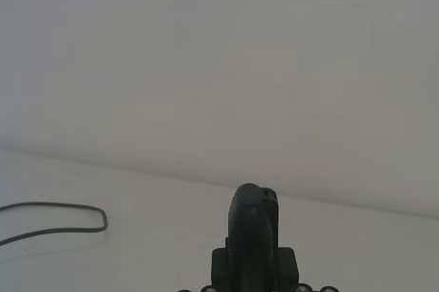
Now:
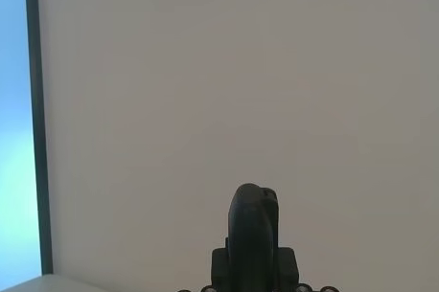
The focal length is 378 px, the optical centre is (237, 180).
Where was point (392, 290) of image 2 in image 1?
[340, 120]
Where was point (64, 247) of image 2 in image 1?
out of view
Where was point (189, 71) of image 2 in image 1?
out of view
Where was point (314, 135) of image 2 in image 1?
out of view
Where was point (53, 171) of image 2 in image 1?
out of view
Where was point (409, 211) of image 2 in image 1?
[360, 31]
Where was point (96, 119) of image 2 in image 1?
out of view
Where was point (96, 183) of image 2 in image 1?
[11, 35]
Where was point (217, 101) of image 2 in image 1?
out of view
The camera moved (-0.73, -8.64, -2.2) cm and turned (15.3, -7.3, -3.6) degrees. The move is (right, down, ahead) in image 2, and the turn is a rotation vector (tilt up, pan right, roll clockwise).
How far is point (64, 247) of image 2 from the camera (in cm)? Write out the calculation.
Same point in image 1: out of view, so can't triangulate
Estimated depth ~ 77.5 cm
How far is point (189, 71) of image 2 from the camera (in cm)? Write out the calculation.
Same point in image 1: out of view, so can't triangulate
Estimated depth ~ 58.8 cm
